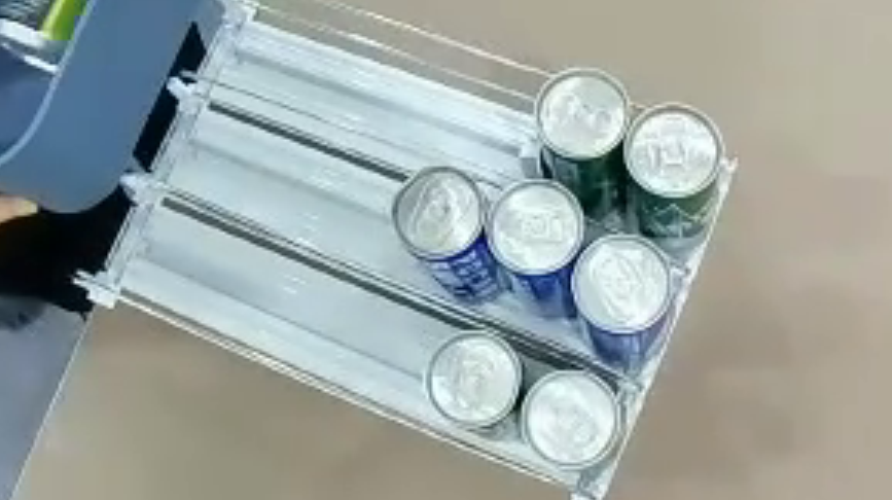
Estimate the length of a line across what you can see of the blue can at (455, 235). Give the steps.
Real span ~ 4.1 cm
Opposite edges: (409, 247), (484, 228)
Span in pixels = sqrt((484 - 409)**2 + (247 - 228)**2) = 77 px
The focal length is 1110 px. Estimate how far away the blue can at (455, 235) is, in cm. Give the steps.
Distance = focal length * real span / span in pixels = 1110 * 4.1 / 77 = 59.1 cm
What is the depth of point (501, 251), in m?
0.572
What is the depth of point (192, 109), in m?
0.785
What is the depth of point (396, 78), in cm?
75.9
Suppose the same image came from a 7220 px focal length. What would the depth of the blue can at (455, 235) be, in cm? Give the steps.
Distance = focal length * real span / span in pixels = 7220 * 4.1 / 77 = 384.4 cm
